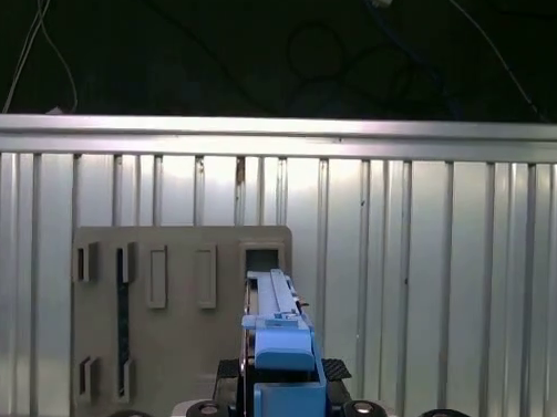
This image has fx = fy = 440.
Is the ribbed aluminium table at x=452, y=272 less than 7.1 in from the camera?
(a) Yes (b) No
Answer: (b)
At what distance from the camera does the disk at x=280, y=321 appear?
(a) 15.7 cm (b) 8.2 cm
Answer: (a)
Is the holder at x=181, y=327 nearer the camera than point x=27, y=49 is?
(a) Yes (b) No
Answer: (a)
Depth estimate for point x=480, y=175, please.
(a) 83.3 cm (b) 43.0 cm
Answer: (b)
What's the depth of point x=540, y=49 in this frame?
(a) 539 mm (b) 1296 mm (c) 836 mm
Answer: (b)
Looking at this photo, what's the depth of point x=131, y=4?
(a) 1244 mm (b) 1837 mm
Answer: (a)
